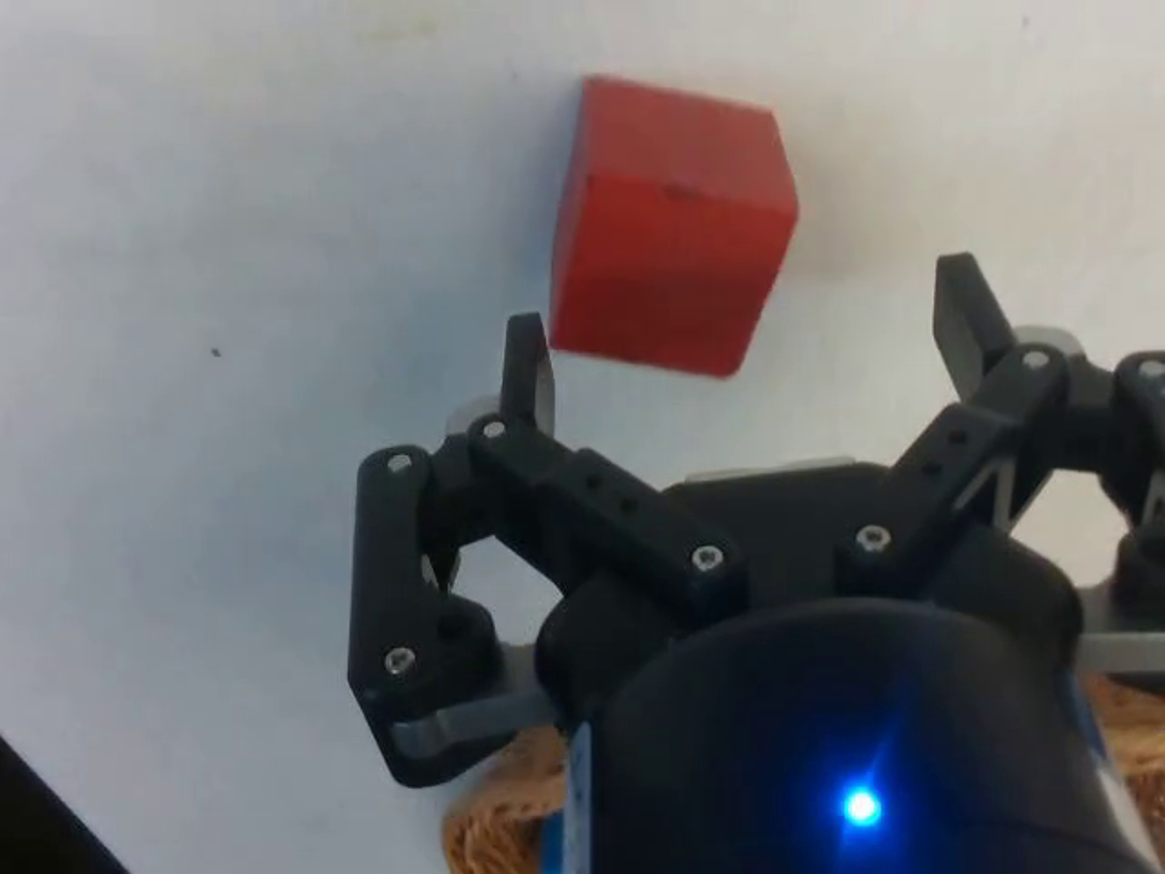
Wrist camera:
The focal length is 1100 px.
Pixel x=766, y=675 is 197mm above the table.
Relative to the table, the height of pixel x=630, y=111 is 17mm.
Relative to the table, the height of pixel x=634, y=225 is 50mm.
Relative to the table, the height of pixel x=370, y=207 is 0mm.
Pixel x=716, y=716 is 201mm above the table.
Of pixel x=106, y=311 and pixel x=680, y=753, pixel x=106, y=311 is lower.
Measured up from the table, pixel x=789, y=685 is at 199mm.
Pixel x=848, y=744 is 207mm above the table.
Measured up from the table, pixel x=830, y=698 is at 201mm.
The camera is 268mm above the table.
